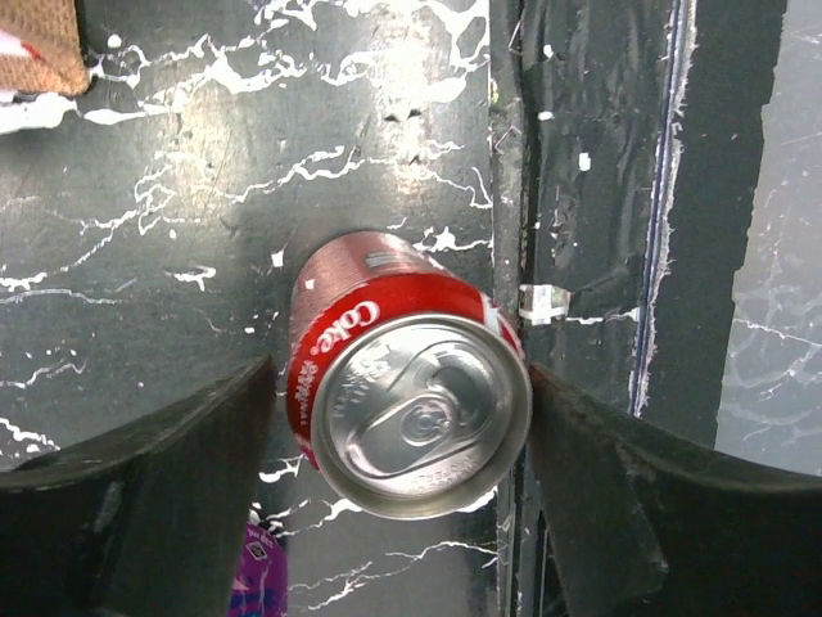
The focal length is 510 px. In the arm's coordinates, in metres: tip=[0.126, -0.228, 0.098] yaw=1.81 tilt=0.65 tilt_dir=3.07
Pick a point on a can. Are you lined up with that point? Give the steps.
Can: at (409, 392)
Going straight down, the gripper lands at: (395, 375)
Offset right in the picture ≈ -0.003 m
Offset up in the picture ≈ 0.009 m (as if seen from straight overhead; perspective puts the point's pixel below the landing spot)
Picture right, in the arm's axes = (cos(yaw), sin(yaw)) = (cos(1.81), sin(1.81)) = (-0.237, 0.972)
Picture up, in the arm's axes = (-sin(yaw), cos(yaw)) = (-0.972, -0.237)
Move = offset right × picture right + offset up × picture up = -0.003 × (-0.237, 0.972) + 0.009 × (-0.972, -0.237) = (-0.008, -0.005) m
New position = tip + move = (0.126, -0.228) + (-0.008, -0.005) = (0.118, -0.233) m
Length of the move = √((-0.008)² + (-0.005)²) = 0.009 m
Lined up (within 0.02 m)? 0.009 < 0.02, so yes
